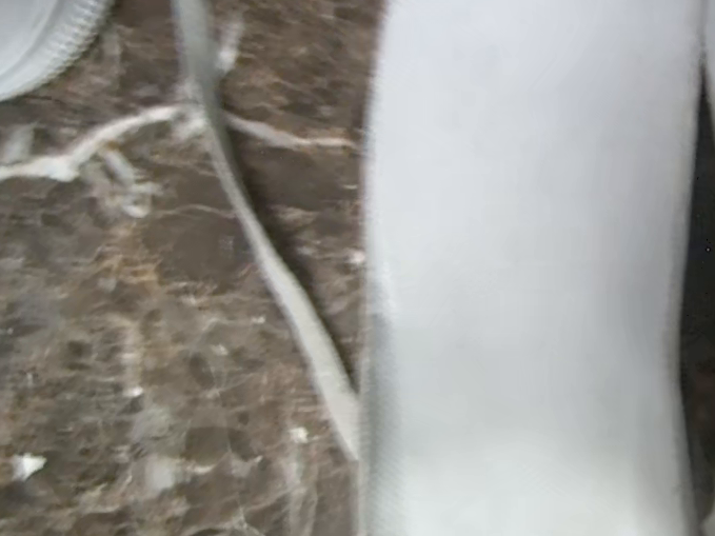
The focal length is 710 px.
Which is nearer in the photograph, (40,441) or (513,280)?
(513,280)

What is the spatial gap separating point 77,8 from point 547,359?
0.485ft

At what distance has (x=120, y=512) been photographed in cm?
22.4

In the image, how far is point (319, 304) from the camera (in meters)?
0.195

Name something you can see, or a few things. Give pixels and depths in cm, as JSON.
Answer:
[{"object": "slim white foam insole", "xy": [536, 123], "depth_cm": 15.4}]

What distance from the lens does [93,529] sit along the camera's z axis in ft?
0.750

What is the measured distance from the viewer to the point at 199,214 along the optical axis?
211mm

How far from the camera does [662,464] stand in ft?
0.450

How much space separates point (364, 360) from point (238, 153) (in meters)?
0.064

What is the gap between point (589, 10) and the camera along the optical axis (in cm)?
14.5

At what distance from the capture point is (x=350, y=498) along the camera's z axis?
7.59 inches

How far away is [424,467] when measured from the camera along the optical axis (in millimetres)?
163

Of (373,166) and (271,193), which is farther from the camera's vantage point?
(271,193)

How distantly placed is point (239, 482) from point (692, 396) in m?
0.119

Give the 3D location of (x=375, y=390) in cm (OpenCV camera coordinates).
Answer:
(0.6, 2.6, 17.6)

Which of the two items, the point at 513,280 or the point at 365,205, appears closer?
the point at 513,280

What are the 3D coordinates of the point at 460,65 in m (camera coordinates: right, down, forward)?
(0.024, -0.044, 0.165)
